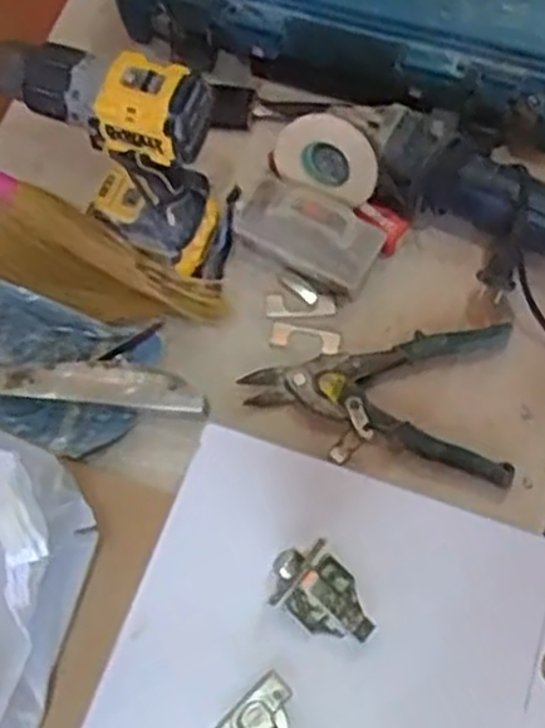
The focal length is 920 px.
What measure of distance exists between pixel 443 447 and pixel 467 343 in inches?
4.00

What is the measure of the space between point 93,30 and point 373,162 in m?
0.41

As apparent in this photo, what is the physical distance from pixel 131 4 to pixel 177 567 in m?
0.54

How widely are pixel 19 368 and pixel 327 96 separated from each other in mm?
401

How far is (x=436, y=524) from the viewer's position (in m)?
0.73

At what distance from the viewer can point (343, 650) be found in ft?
2.28

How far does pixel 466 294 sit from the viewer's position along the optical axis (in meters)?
0.82

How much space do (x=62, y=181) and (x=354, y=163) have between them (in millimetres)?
336

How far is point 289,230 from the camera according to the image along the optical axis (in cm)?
82.0

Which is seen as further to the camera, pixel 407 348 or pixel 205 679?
pixel 407 348

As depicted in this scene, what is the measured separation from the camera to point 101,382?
764 millimetres

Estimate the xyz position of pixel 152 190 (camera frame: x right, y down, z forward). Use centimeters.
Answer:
(-9.6, -13.9, 72.9)

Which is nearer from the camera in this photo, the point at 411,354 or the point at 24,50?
the point at 24,50

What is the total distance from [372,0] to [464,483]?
1.402 ft

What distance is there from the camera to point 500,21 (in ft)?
2.53

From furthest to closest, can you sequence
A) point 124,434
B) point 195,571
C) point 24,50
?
point 124,434 → point 195,571 → point 24,50

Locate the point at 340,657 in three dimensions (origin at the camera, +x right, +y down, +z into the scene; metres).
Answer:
(0.051, 0.215, 0.694)

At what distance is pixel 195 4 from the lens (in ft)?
2.79

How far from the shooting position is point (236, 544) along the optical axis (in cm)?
71.9

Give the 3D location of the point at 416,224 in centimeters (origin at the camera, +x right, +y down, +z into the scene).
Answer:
(13.5, -13.2, 85.6)

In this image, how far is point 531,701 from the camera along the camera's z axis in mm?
691

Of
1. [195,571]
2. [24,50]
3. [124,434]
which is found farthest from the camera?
[124,434]
